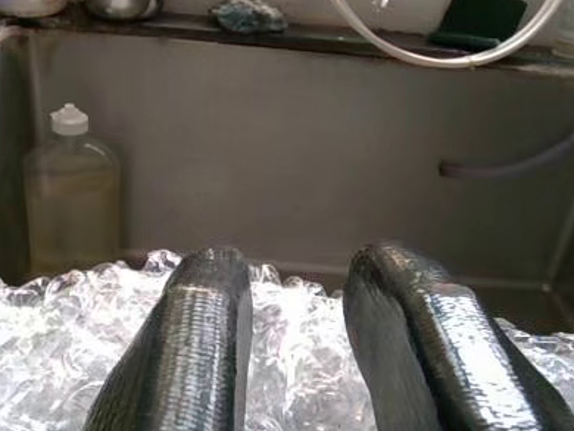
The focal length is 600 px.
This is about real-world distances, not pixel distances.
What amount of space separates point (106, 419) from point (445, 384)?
36 millimetres

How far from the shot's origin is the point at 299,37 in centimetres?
50.9

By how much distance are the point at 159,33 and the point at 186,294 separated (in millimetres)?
472

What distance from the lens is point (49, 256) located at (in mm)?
518

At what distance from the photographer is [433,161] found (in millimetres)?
564

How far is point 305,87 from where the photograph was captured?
0.529 meters

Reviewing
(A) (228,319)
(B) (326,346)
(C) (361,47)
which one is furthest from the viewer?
(C) (361,47)

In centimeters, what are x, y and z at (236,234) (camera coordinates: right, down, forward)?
(-5.2, 2.1, 59.0)

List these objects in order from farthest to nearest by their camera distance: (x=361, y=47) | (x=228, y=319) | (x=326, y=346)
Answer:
(x=361, y=47) > (x=326, y=346) > (x=228, y=319)

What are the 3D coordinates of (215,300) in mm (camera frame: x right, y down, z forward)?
(-9, 11, 73)

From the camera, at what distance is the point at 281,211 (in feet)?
1.904

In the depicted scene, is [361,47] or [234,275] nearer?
[234,275]

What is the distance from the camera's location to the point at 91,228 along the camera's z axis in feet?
1.691

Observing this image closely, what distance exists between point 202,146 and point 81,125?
0.381 ft

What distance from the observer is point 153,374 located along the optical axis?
61mm

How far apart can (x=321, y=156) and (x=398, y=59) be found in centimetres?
11.1

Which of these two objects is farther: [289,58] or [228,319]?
[289,58]

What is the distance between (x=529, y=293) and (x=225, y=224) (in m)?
0.325

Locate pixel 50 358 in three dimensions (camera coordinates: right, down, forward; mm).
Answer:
(-49, 30, 118)

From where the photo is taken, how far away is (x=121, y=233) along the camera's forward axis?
0.565 m

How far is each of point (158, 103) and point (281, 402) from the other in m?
0.455

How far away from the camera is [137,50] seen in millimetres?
510

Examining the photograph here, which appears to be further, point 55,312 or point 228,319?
point 55,312
